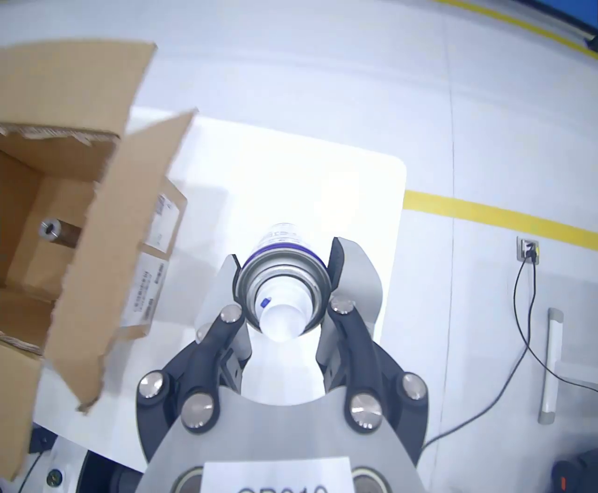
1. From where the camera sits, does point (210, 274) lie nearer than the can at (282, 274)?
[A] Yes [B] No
[B]
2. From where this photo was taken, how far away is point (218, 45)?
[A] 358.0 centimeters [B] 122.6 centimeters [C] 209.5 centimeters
[B]
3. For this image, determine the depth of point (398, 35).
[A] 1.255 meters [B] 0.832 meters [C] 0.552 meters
[A]
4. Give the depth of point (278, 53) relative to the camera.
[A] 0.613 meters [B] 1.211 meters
[B]
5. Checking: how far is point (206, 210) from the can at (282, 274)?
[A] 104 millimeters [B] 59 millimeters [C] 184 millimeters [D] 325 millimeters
[D]
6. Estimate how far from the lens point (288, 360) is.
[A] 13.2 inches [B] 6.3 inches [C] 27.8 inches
[A]
